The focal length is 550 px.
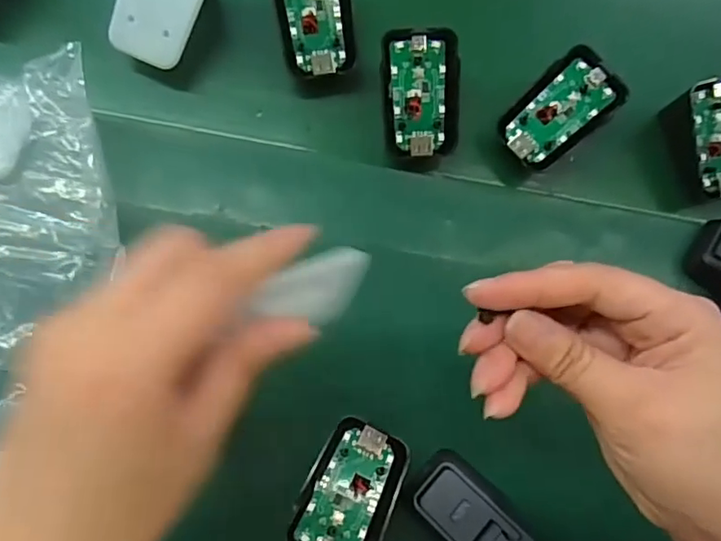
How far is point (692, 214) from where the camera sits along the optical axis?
350mm

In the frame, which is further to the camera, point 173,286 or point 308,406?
point 308,406

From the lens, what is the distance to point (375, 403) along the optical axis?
321 mm

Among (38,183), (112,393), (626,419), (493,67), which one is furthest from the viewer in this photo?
(493,67)

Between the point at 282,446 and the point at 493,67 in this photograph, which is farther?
the point at 493,67

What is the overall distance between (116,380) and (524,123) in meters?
0.268

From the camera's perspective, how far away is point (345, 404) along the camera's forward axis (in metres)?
0.320

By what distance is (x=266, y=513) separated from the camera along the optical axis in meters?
0.301

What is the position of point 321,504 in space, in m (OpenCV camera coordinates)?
(-0.019, 0.115, 0.274)

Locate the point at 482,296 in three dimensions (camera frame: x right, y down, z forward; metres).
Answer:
(0.045, 0.010, 0.204)

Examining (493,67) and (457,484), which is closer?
(457,484)

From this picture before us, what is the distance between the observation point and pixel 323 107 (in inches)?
13.19

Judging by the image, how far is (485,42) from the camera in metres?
0.559

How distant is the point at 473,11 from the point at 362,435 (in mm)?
445

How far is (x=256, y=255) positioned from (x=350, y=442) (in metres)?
0.143

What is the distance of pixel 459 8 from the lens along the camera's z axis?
554 millimetres

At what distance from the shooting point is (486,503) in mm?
284

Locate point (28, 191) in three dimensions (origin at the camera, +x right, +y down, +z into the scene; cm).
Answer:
(-18.0, -4.3, 30.1)

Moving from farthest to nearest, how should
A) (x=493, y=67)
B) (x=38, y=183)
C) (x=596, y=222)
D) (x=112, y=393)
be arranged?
1. (x=493, y=67)
2. (x=596, y=222)
3. (x=38, y=183)
4. (x=112, y=393)

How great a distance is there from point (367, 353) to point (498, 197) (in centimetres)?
12.2

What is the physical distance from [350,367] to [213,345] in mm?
156

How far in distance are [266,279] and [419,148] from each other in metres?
0.165

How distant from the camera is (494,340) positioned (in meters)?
0.213
